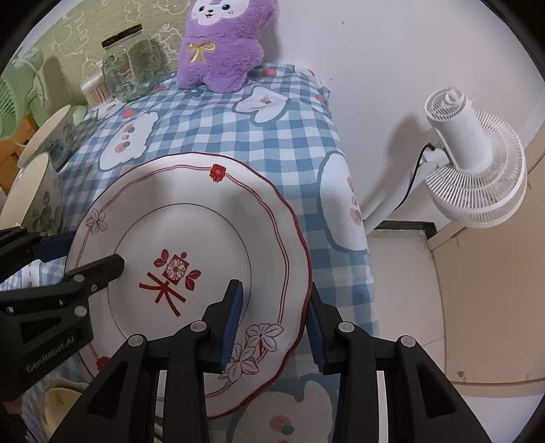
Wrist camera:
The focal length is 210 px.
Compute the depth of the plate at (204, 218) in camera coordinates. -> It's roughly 14.4 centimeters from the lens.
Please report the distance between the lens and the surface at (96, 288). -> Close to 9.5 centimeters.
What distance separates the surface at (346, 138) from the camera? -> Close to 47.7 centimeters.
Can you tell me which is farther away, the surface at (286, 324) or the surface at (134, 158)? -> The surface at (134, 158), I'd say.
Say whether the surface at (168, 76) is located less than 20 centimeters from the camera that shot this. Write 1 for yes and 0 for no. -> 0
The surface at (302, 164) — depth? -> I'd say 18.1 centimeters.
